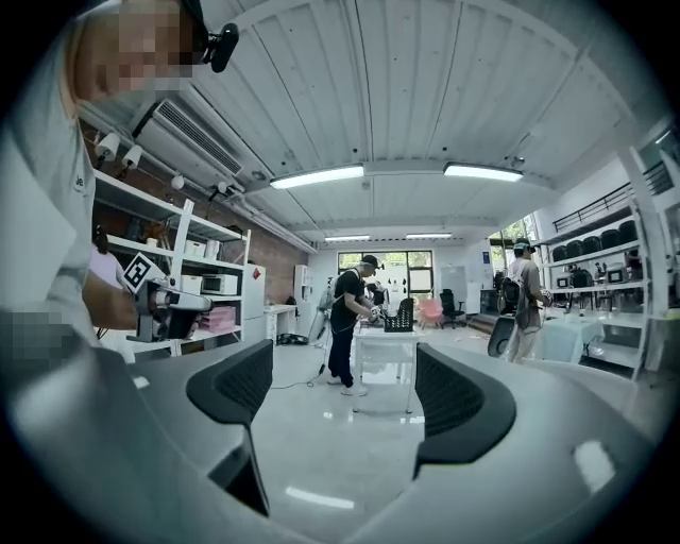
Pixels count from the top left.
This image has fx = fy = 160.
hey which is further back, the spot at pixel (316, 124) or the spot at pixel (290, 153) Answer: the spot at pixel (290, 153)
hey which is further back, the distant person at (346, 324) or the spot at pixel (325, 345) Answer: the spot at pixel (325, 345)
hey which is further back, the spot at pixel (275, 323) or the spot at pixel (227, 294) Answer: the spot at pixel (275, 323)
